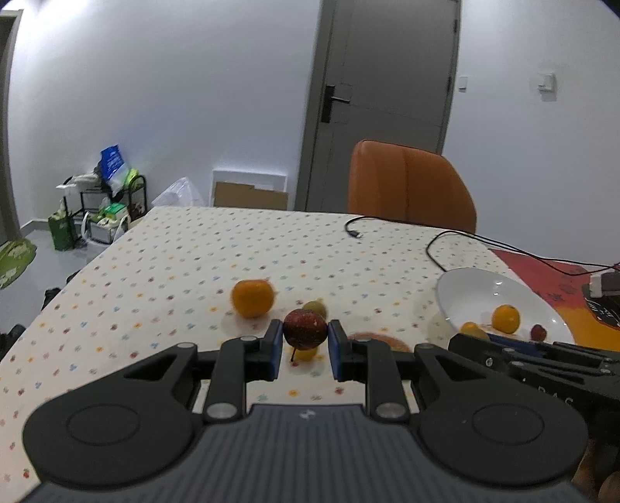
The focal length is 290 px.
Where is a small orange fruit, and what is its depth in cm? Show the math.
Location: (252, 297)
Edge pixels: (231, 298), (274, 298)
Size in pixels = 274 - 231 = 43 px
Actual size ≈ 4.2 cm
Depth = focal length × actual size / size in pixels = 290 × 4.2 / 43 = 28.3 cm
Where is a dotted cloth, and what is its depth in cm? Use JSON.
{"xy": [158, 289], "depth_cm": 29.8}
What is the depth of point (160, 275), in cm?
32.1
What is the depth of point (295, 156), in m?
1.661
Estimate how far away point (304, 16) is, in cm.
123.7
